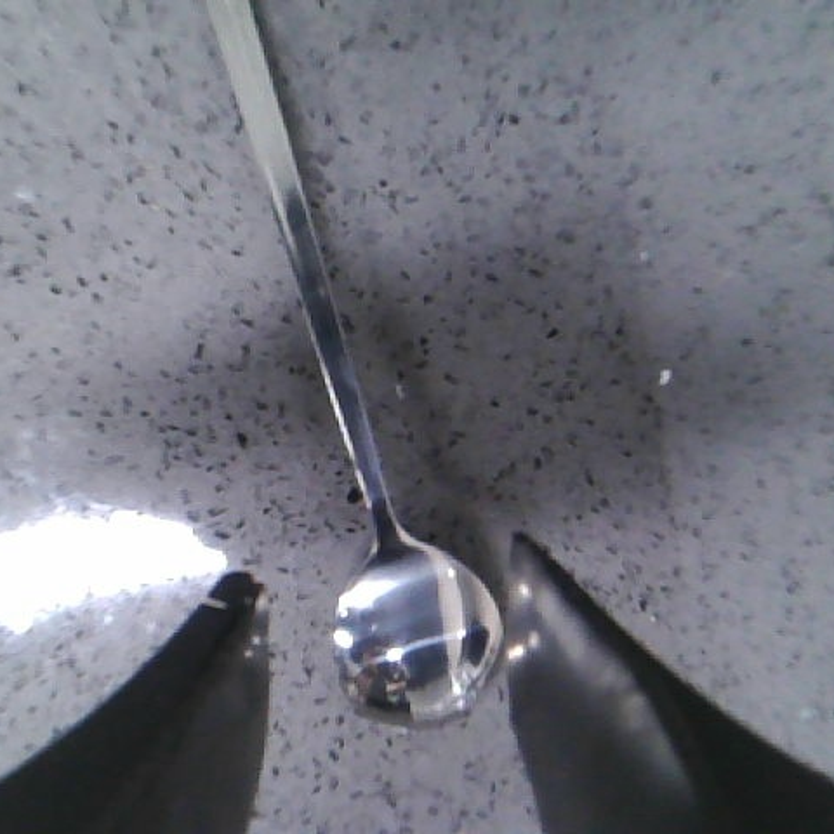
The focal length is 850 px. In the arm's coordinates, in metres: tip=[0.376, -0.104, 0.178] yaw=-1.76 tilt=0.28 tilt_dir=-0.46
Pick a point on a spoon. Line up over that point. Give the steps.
Spoon: pixel (419, 624)
Going straight down, the gripper lands at: (369, 515)
Gap right in the picture ≈ 0.011 m
Gap up in the picture ≈ -0.024 m
Picture right, in the arm's axes = (cos(yaw), sin(yaw)) = (cos(-1.76), sin(-1.76)) = (-0.188, -0.982)
Picture up, in the arm's axes = (-sin(yaw), cos(yaw)) = (0.982, -0.188)
Move = gap right * picture right + gap up * picture up = 0.011 * (-0.188, -0.982) + (-0.024) * (0.982, -0.188) = (-0.026, -0.006) m
New position = tip + move = (0.376, -0.104) + (-0.026, -0.006) = (0.350, -0.110) m
Length of the move = sqrt((-0.026)^2 + (-0.006)^2) = 0.027 m
Lined up before the move (within 0.02 m)? 0.027 >= 0.02, so no
